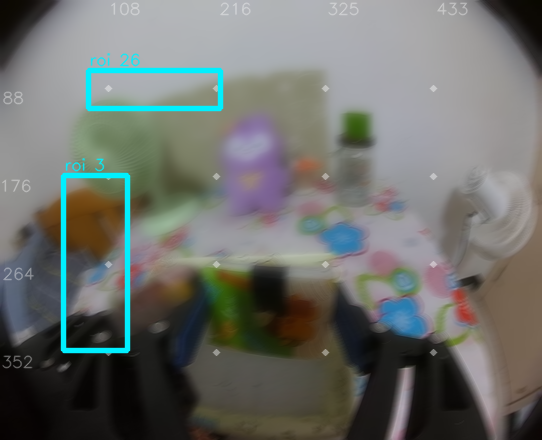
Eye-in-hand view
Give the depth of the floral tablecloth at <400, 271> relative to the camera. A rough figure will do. about 261 millimeters
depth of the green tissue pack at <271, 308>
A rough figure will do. about 99 millimeters
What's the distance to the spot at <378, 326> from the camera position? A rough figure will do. about 70 millimeters
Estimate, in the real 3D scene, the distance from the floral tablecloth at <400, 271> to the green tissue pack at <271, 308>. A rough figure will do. about 252 millimeters
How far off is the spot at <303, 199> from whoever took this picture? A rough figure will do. about 446 millimeters
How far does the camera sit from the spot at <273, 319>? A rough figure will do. about 100 millimeters
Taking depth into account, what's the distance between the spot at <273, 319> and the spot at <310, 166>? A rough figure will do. about 346 millimeters
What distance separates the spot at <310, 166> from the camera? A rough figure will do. about 390 millimeters
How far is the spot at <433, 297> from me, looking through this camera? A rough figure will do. about 213 millimeters
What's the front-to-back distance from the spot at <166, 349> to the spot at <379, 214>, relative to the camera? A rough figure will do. about 306 millimeters
